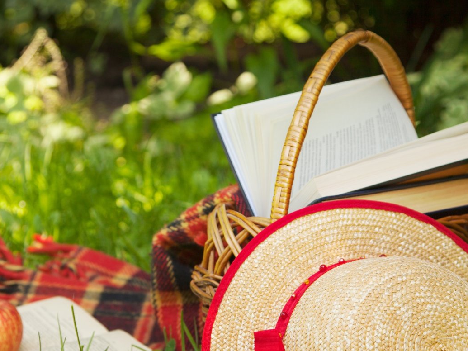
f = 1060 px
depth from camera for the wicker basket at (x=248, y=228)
Roughly 114.0 centimetres
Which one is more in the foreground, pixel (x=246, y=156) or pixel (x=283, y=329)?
Pixel (x=283, y=329)
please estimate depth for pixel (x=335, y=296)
Roughly 103.5 centimetres
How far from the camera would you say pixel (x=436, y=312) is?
Roughly 102.3 centimetres
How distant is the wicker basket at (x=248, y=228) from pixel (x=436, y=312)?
Roughly 22.4 centimetres
